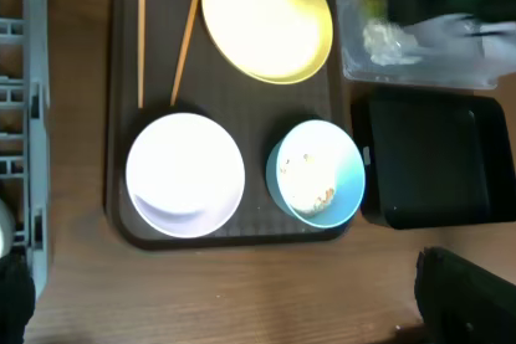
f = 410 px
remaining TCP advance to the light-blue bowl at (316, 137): 0.36 metres
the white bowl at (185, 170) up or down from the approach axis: down
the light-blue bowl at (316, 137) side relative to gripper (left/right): right
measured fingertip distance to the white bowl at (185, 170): 0.34 metres
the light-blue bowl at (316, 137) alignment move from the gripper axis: 0.12 metres right, 0.15 metres down
